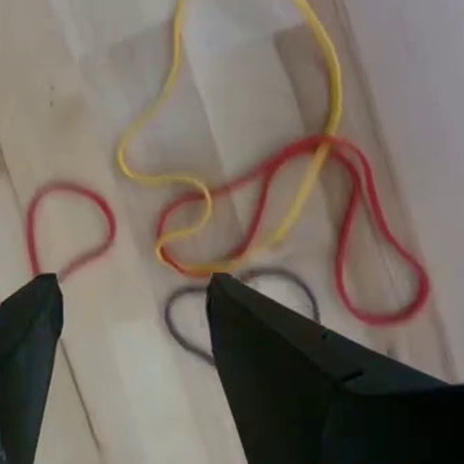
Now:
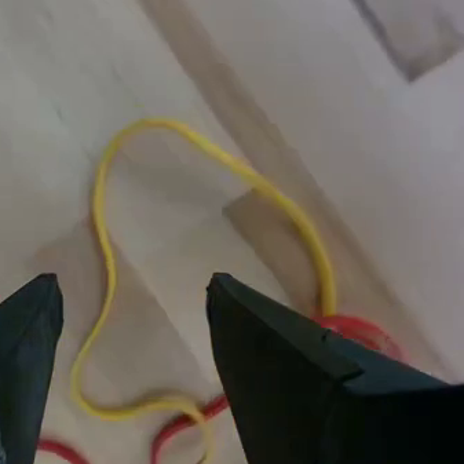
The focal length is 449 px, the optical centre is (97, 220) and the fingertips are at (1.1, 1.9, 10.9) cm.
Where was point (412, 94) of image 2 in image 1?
out of view
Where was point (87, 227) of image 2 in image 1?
[167, 26]
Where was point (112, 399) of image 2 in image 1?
[143, 164]
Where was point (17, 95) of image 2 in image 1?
out of view
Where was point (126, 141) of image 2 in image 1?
out of view
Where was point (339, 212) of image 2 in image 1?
[363, 57]
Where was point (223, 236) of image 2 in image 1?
[266, 56]
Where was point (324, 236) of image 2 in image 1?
[344, 72]
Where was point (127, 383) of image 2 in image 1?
[159, 156]
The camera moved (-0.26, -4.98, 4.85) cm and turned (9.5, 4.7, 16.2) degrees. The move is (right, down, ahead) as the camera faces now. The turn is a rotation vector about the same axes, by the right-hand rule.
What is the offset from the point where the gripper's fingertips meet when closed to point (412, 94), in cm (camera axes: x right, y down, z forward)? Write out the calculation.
In image 1: out of view, so can't triangulate
Depth: about 11.4 cm
Right of the camera = (x - centre x) * depth / focal length = (412 - 97) * 11.4 / 449 = 8.0 cm
Down from the camera = (y - centre y) * depth / focal length = (94 - 220) * 11.4 / 449 = -3.2 cm
Offset = (right, down, depth) - fingertips = (8.0, -3.2, 11.4) - (1.1, 1.9, 10.9) = (6.9, -5.1, 0.5) cm
Would the fingertips close on that exact spot? no
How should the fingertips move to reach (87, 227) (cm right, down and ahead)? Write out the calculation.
In image 1: (167, 26)
Lens distortion: small
With the camera's turn undone = (167, 26) rotated by (-9.5, -4.7, -16.2) degrees = (84, 103)
Parallax in y = 103 - 227 = -124 px
Pixels from centre = 103 - 220 = -117 px
Depth = (focal length * move down - pixels from centre * move ahead) / parallax = (449 * (-4.98) - (-117) * 4.85) / (-124) = (-2236.02 - (-567.45)) / (-124) = -1668.57 / (-124) = 13.5 cm
Right of the camera = (x - centre x) * depth / focal length = (87 - 97) * 13.5 / 449 = -0.3 cm
Down from the camera = (y - centre y) * depth / focal length = (227 - 220) * 13.5 / 449 = 0.2 cm
Offset = (right, down, depth) - fingertips = (-0.3, 0.2, 13.5) - (1.1, 1.9, 10.9) = (-1.4, -1.7, 2.6) cm
Would the fingertips close on that exact spot? no
